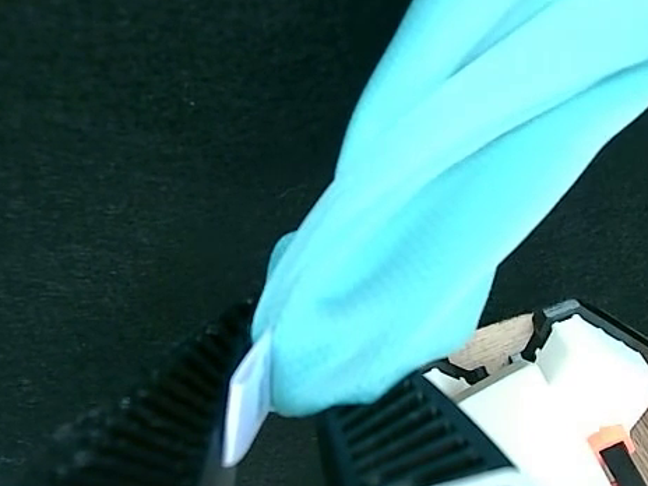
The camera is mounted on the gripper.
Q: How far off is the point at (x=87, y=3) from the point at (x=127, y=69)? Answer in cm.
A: ~1.6 cm
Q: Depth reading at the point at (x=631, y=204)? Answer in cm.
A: ~19.1 cm
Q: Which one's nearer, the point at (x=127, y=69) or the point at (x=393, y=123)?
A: the point at (x=393, y=123)
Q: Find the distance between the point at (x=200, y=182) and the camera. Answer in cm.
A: ~16.8 cm
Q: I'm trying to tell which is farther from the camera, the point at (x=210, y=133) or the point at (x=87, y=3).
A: the point at (x=210, y=133)
